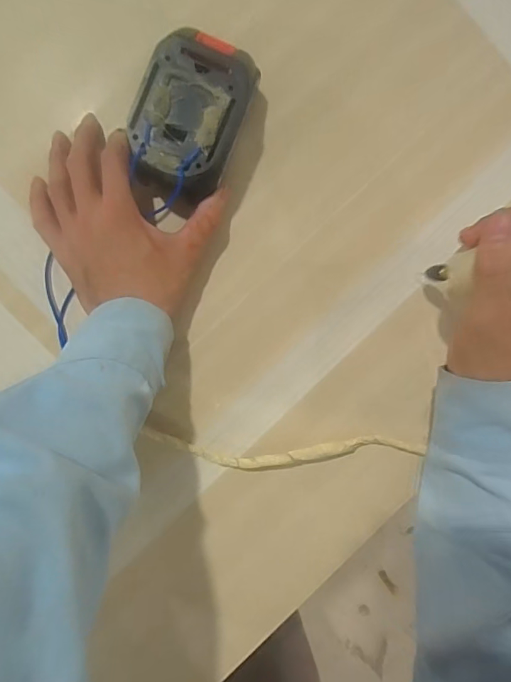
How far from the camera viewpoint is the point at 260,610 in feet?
1.266

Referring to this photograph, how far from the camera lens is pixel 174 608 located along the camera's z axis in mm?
379

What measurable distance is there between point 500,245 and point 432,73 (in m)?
0.208

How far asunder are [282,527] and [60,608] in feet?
0.729

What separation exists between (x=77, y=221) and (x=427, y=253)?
0.945 feet

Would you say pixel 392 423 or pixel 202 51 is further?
pixel 392 423

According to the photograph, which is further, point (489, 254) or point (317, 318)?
point (317, 318)

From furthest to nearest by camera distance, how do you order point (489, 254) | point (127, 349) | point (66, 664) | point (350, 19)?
point (350, 19) > point (127, 349) > point (489, 254) > point (66, 664)

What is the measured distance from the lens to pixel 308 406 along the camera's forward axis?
0.378 metres

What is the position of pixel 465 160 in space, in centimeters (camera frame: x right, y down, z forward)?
(18.3, -15.7, 38.2)

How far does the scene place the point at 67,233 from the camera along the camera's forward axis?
324 millimetres

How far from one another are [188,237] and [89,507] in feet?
0.654

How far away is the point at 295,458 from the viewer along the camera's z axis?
366 millimetres

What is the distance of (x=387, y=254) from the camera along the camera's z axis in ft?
1.250

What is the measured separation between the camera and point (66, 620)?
194mm

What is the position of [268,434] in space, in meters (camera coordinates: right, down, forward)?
(0.012, 0.080, 0.376)

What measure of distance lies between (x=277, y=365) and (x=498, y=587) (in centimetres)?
22.1

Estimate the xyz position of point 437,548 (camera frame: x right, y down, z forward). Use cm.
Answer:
(13.6, 15.5, 32.9)

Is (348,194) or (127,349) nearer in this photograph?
(127,349)

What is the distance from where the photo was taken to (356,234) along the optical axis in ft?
1.236

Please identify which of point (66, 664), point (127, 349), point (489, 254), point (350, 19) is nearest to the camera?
point (66, 664)

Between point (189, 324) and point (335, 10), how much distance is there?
290mm

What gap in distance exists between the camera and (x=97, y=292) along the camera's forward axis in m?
0.320
